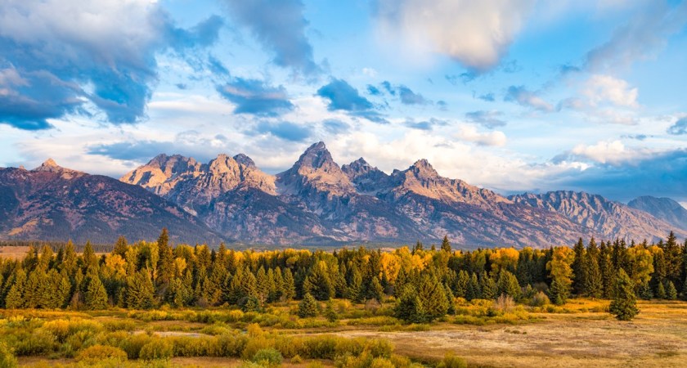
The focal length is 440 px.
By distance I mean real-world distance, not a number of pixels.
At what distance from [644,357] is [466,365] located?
16.1 metres

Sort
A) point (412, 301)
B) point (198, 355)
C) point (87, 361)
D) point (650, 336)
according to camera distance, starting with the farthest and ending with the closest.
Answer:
point (412, 301), point (650, 336), point (198, 355), point (87, 361)

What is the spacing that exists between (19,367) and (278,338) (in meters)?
16.2

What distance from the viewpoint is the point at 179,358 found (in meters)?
31.0

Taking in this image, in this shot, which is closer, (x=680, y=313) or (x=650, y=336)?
(x=650, y=336)

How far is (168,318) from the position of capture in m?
74.6

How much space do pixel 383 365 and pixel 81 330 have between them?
83.5 feet

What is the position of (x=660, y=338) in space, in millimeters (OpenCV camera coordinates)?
(31824, 15563, 44406)

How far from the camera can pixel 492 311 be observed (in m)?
69.1

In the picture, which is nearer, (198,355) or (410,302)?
(198,355)

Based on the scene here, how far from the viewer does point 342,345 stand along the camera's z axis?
105ft

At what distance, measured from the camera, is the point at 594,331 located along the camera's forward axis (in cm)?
5084

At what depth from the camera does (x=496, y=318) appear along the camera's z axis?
6366cm

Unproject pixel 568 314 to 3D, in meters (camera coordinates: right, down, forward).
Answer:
(36.46, 21.18, 71.81)

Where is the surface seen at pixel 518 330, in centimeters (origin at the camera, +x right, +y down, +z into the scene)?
(2076, 1738, 5234)

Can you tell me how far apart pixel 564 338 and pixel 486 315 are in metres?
24.1

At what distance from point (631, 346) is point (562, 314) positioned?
33.3 meters

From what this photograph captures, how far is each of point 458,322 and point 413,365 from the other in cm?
3788

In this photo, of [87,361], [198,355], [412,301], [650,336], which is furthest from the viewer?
[412,301]

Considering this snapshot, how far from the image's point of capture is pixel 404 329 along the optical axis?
5791cm

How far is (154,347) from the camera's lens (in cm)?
2988

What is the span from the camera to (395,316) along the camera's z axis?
68.6 meters
